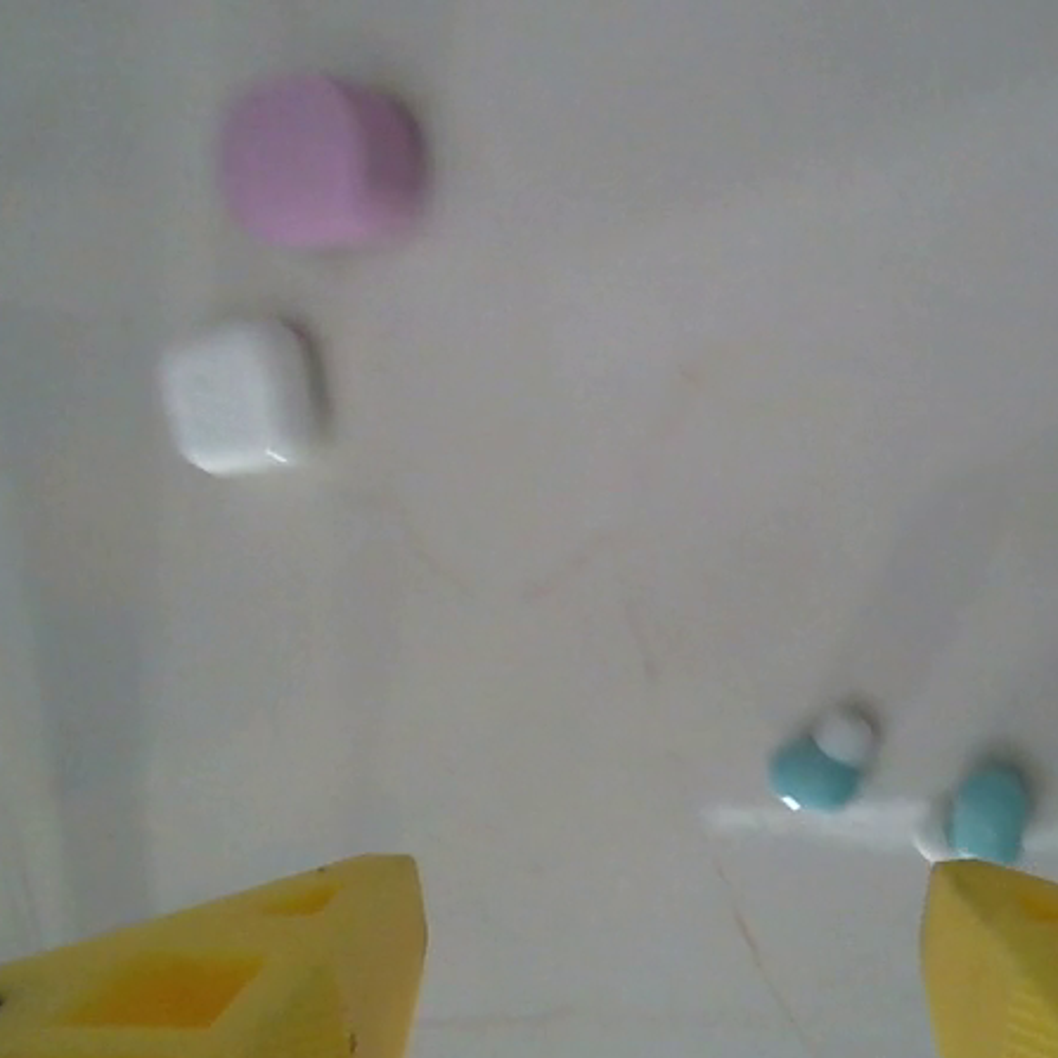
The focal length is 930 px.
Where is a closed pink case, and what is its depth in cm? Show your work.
Pixel: (325, 162)
Opposite edges: (323, 74), (323, 249)
Apparent size = 249 - 74 = 175 px
True size ≈ 4.2 cm
Distance = focal length * true size / apparent size = 930 * 4.2 / 175 = 22.3 cm
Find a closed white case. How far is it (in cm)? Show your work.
Pixel: (242, 396)
Opposite edges: (232, 324), (259, 473)
Apparent size = sqrt((259 - 232)^2 + (473 - 324)^2) = 151 px
True size ≈ 4.5 cm
Distance = focal length * true size / apparent size = 930 * 4.5 / 151 = 27.7 cm
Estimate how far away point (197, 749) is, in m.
0.372
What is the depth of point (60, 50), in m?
0.319
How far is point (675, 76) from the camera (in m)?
0.203
